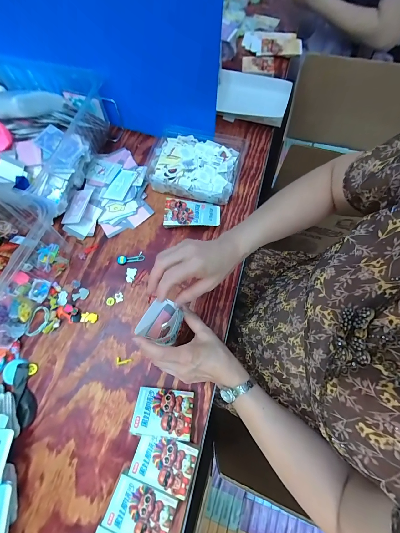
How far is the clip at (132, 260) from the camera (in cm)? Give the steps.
Edge pixels: (116, 260), (144, 258)
Real span ≈ 5.9 cm
Span in the image = √((144 − 116)² + (260 − 258)²) = 28 px
Focal length ≈ 250 px
Distance from the camera = focal length × real span / span in the image = 250 × 5.9 / 28 = 52.7 cm
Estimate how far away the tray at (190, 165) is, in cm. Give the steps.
Edge pixels: (146, 170), (240, 170)
Real span ≈ 22.0 cm
Span in the image = 240 − 146 = 94 px
Distance from the camera = focal length × real span / span in the image = 250 × 22.0 / 94 = 58.5 cm
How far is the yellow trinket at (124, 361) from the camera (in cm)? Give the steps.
Edge pixels: (116, 359), (132, 361)
Real span ≈ 2.9 cm
Span in the image = √((132 − 116)² + (361 − 359)²) = 16 px
Distance from the camera = focal length × real span / span in the image = 250 × 2.9 / 16 = 45.3 cm
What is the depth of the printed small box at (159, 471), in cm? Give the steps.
Edge pixels: (134, 454), (193, 475)
Real span ≈ 9.7 cm
Span in the image = √((193 − 134)² + (475 − 454)²) = 63 px
Distance from the camera = focal length × real span / span in the image = 250 × 9.7 / 63 = 38.5 cm
